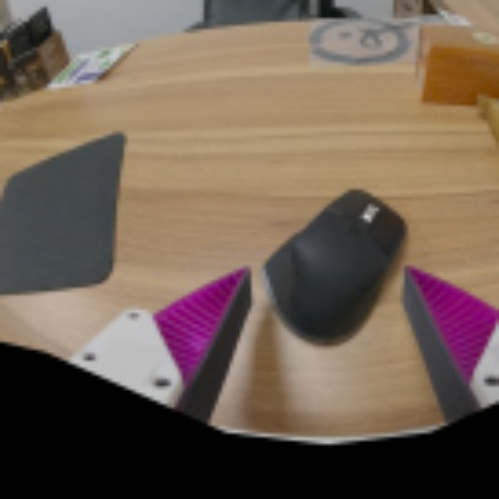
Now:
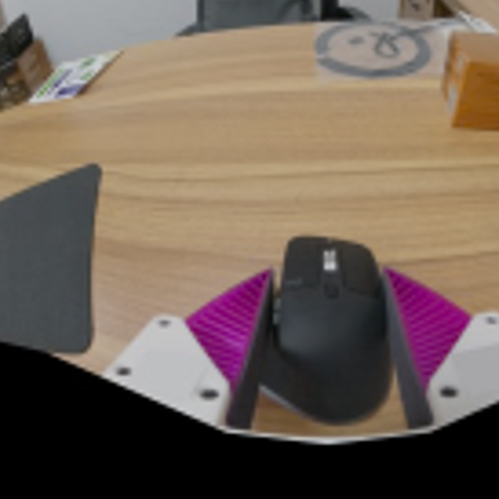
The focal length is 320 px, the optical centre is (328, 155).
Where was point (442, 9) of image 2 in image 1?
[429, 8]
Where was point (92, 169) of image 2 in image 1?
[118, 136]
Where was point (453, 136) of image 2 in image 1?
[421, 108]
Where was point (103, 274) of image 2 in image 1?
[127, 215]
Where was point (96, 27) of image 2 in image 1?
[101, 25]
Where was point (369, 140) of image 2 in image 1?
[351, 110]
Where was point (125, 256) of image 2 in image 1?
[148, 200]
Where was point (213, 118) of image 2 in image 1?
[223, 95]
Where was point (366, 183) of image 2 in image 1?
[346, 142]
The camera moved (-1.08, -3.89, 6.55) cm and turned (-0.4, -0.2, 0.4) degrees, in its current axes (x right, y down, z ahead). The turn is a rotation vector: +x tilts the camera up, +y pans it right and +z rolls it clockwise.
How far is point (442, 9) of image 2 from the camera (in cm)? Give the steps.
Same point in image 1: (429, 8)
Lens distortion: too large to triangulate
Estimated depth: about 75.5 cm
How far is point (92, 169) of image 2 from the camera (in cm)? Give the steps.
Same point in image 1: (118, 136)
Lens distortion: too large to triangulate
Estimated depth: about 27.3 cm
